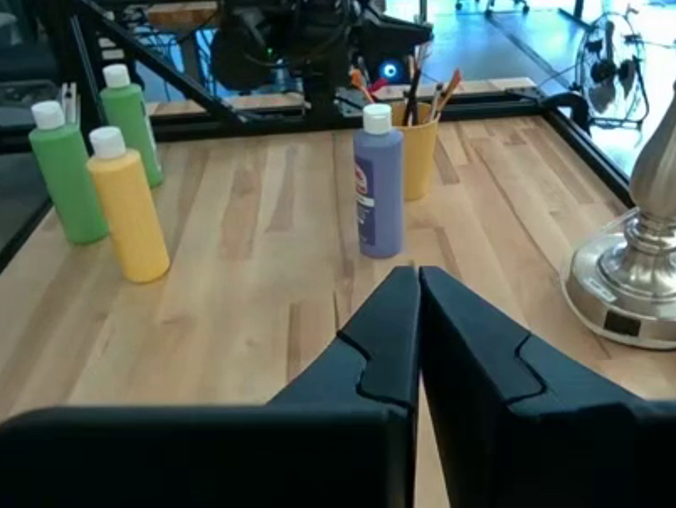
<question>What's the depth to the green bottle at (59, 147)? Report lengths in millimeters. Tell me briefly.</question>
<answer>570mm from the camera.</answer>
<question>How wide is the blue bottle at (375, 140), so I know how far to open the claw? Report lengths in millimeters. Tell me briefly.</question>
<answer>Best guess: 46mm.</answer>
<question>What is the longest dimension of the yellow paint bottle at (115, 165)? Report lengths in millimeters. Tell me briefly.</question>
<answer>Estimated 162mm.</answer>
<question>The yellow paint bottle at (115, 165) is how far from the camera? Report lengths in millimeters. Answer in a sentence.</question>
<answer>Its depth is about 502mm.</answer>
